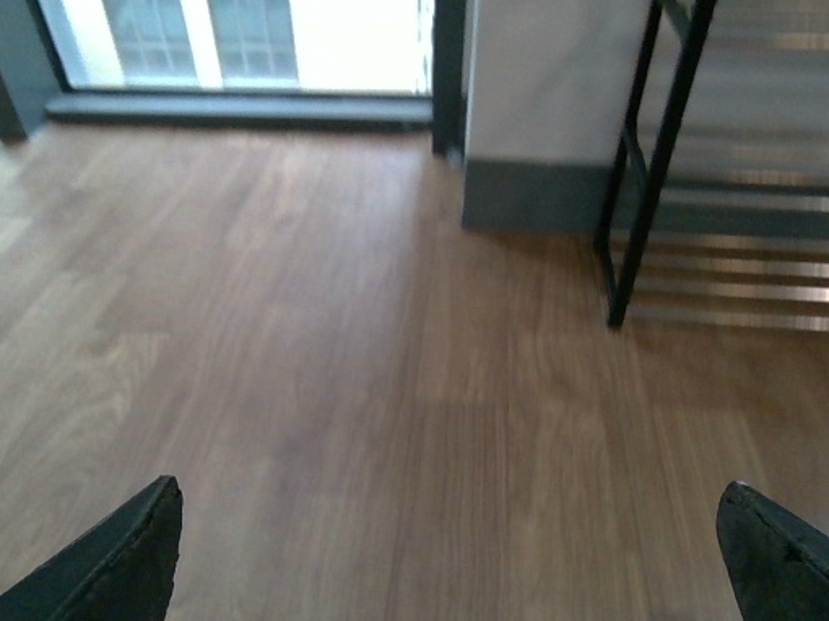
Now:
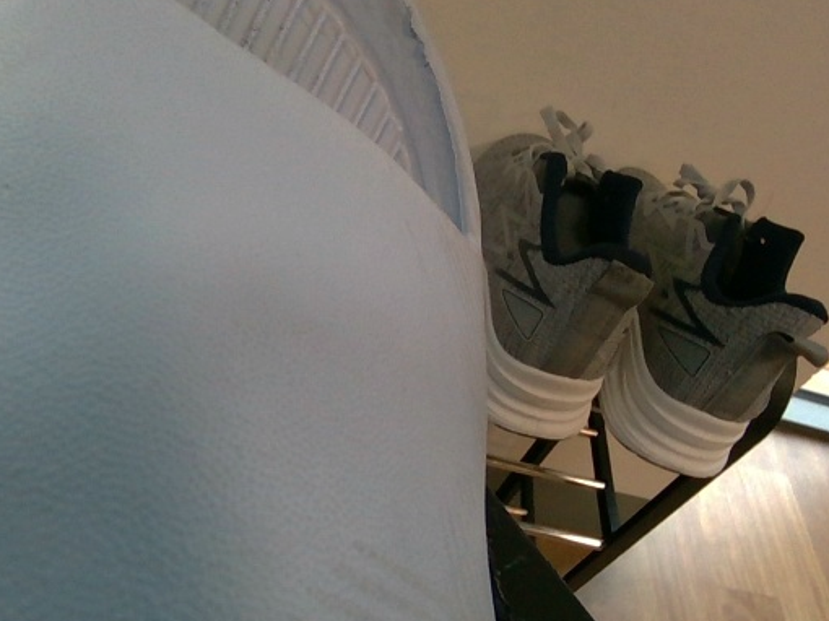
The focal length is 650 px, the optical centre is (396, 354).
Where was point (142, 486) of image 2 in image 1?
out of view
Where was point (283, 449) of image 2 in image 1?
out of view
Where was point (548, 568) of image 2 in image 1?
on the gripper
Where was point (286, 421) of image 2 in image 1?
out of view
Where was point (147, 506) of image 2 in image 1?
out of view
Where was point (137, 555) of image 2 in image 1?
out of view
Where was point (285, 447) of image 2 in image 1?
out of view
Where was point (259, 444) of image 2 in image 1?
out of view
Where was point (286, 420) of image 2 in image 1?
out of view
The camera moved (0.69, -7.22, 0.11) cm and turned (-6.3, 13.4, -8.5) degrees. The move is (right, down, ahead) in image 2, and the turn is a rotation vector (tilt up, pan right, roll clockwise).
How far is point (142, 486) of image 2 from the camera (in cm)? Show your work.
In image 1: out of view, so can't triangulate
Depth by eye ≈ 6.1 cm
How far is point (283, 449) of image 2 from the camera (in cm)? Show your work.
In image 1: out of view, so can't triangulate
Depth by eye ≈ 6.9 cm
